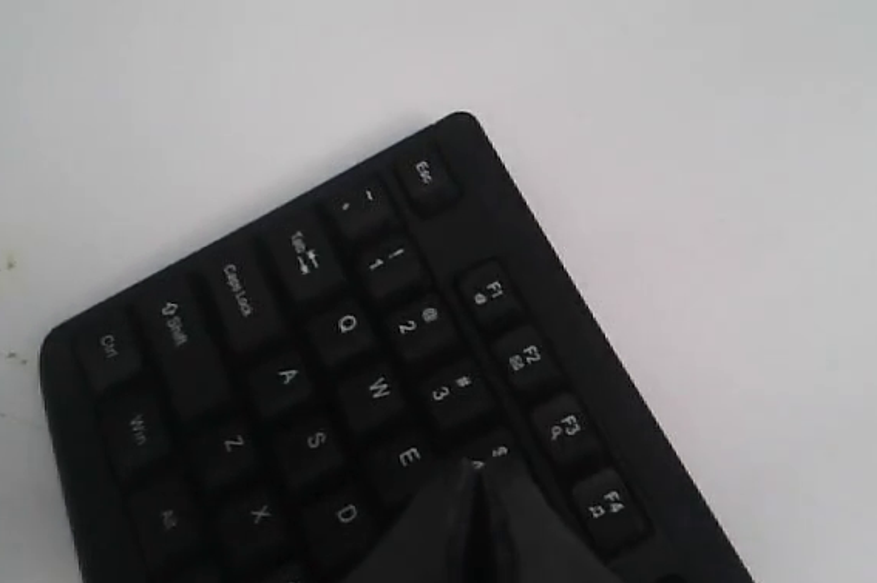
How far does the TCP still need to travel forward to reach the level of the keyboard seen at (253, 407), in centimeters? 7.6 centimeters more.
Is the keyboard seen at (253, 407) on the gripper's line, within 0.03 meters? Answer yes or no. No
